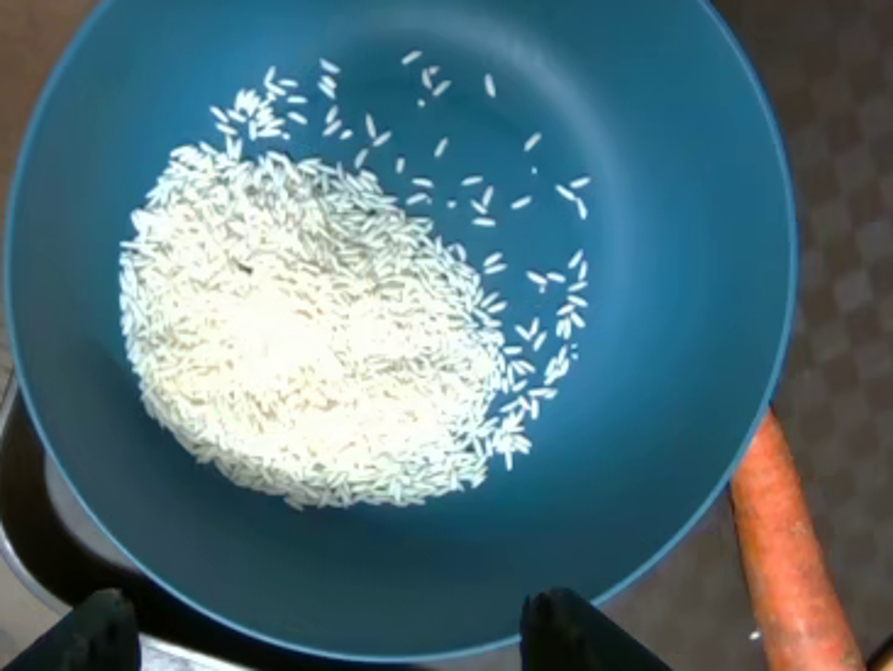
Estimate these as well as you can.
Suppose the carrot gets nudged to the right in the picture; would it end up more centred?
no

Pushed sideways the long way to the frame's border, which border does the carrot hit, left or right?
left

